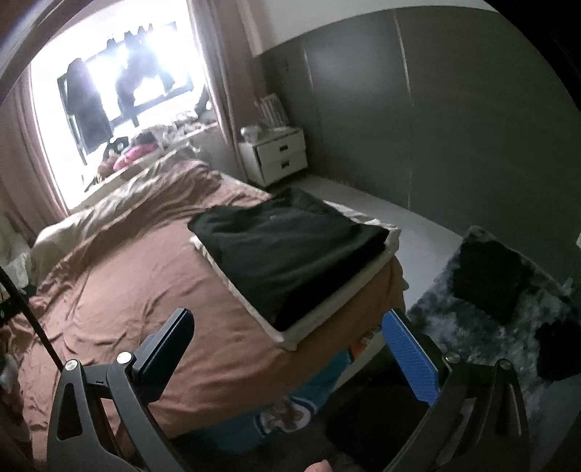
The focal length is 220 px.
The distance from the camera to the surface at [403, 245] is 1028 millimeters.
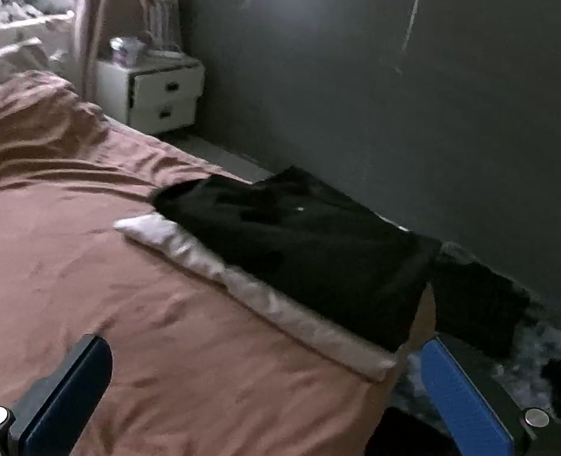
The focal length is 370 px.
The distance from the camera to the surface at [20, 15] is 1171 millimeters.
